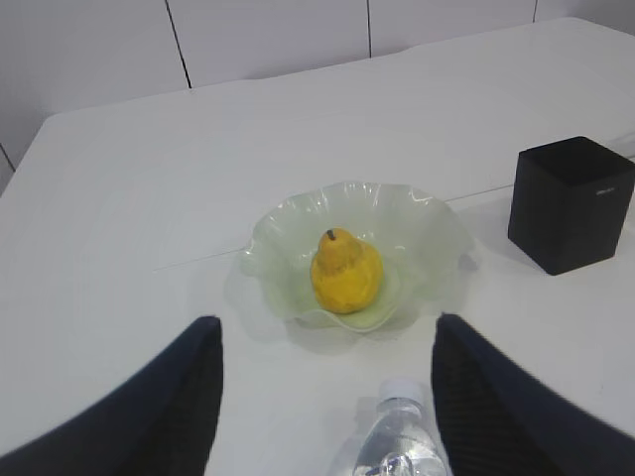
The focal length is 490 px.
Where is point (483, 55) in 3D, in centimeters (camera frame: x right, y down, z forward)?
(33.9, -34.1, 100.7)

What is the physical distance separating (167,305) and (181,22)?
2.226 ft

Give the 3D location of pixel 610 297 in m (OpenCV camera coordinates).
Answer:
(0.266, 0.069, 0.448)

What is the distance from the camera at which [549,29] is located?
1085 millimetres

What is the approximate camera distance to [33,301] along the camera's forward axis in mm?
537

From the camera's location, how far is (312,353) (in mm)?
434

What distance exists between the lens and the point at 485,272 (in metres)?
0.492

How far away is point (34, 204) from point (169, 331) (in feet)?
1.245

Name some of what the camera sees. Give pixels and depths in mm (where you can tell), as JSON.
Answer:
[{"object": "ruffled pale green glass plate", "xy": [437, 233]}, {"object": "yellow pear", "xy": [346, 273], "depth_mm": 431}]

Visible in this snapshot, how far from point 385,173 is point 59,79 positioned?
0.715 meters

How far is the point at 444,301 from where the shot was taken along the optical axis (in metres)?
0.466

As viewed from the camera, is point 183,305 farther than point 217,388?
Yes

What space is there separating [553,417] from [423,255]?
43.2 cm

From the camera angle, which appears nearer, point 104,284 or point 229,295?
point 229,295

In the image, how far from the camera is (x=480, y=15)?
1105mm

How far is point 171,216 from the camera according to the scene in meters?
0.646

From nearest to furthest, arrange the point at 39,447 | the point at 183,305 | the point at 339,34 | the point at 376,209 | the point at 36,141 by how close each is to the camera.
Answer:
the point at 39,447, the point at 183,305, the point at 376,209, the point at 36,141, the point at 339,34

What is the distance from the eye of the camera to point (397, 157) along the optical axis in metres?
0.708
